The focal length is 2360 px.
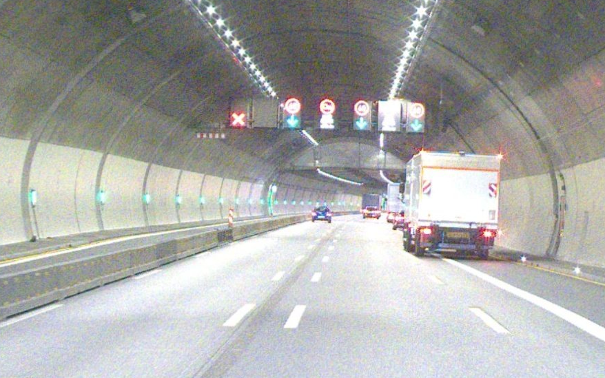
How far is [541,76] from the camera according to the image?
7262 centimetres

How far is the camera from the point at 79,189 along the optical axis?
7948 cm

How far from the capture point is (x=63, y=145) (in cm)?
7332

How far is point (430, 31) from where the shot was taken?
262ft

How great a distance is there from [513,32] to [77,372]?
48662 mm

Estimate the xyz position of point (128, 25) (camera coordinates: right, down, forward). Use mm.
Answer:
(-4885, -4553, 66638)

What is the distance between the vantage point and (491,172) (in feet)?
242

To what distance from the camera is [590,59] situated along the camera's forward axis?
195ft

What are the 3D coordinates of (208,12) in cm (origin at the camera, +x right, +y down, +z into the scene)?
(-293, -547, 7396)

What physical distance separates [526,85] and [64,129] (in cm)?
1627

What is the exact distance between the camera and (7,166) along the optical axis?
63351mm

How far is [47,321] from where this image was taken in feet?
95.6

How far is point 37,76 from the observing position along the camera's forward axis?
6143cm

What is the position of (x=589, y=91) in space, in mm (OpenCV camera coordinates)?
(7795, -2653, 64030)
